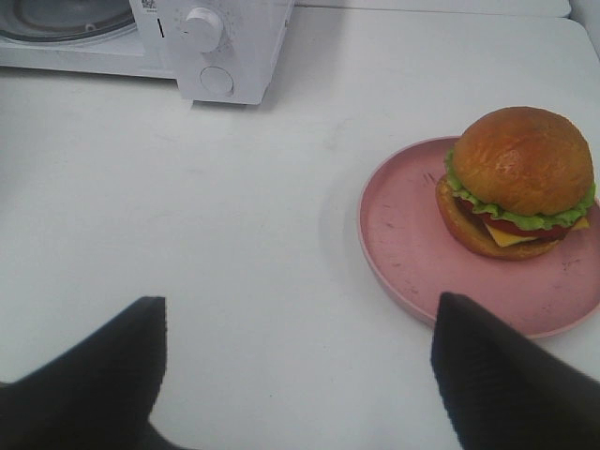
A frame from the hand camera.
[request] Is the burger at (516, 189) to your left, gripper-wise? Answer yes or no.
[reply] No.
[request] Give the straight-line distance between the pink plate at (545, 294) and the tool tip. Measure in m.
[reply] 0.329 metres.
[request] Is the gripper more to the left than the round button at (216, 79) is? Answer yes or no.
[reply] No.
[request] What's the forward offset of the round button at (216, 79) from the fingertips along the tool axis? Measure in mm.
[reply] 409 millimetres.
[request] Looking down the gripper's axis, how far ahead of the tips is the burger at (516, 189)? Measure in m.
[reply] 0.222 metres.
